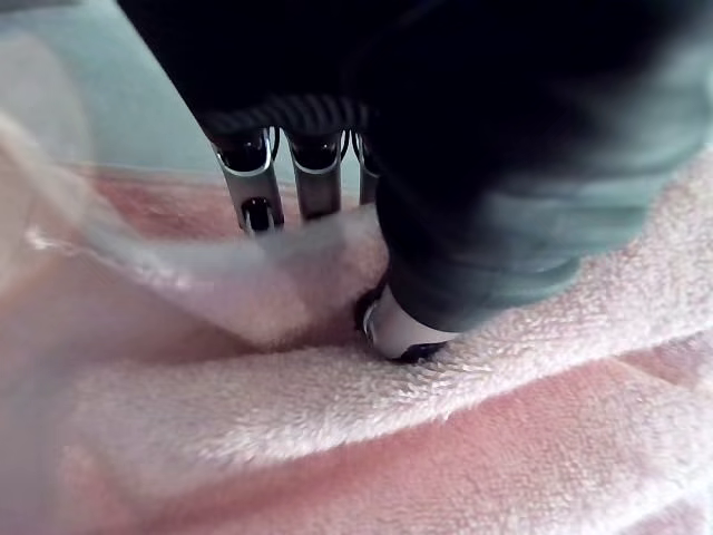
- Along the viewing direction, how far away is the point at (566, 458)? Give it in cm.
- 9.0 centimeters
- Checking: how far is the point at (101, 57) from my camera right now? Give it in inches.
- 6.7 inches
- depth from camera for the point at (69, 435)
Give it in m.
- 0.121 meters
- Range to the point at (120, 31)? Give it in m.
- 0.174 meters
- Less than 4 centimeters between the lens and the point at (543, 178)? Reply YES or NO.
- NO
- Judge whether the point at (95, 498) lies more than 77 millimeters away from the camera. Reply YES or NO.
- YES
